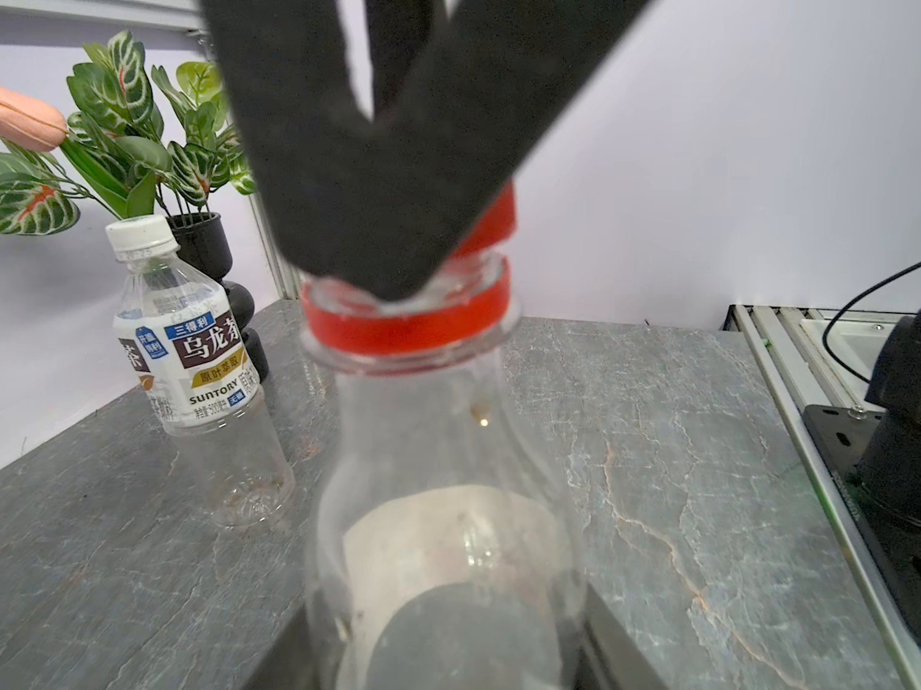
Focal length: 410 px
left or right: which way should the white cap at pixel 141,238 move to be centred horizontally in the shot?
Right.
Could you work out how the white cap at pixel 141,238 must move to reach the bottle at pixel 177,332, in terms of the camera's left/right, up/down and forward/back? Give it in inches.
Right: 0.6 inches, down: 1.9 inches, forward: 0.4 inches.
